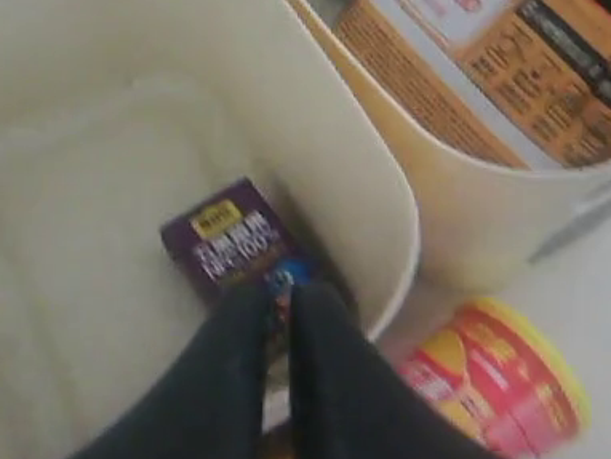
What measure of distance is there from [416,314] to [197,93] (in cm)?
17.1

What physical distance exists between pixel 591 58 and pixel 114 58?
24.5 centimetres

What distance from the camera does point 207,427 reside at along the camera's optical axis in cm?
7.6

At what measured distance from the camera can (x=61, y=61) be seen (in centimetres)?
41.0

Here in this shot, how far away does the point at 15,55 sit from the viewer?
39.1cm

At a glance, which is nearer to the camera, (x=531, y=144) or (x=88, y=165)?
(x=531, y=144)

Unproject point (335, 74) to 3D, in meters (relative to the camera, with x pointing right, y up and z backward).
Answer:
(0.011, 0.055, -0.276)

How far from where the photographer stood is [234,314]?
0.10m

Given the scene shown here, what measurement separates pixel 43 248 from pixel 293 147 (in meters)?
0.15

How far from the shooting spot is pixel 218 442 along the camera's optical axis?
73 millimetres

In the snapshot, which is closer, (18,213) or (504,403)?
(504,403)

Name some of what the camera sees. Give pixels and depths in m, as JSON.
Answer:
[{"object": "dark purple drink carton", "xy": [229, 247], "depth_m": 0.362}, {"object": "orange bag", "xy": [509, 34], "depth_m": 0.344}]

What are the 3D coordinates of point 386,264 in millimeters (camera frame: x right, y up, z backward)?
(29, -12, -285)

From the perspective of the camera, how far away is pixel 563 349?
0.39m

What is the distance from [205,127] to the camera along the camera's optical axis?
42.8cm

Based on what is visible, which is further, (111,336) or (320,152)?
(111,336)

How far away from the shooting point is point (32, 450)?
13.43 inches

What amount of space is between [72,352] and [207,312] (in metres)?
0.07
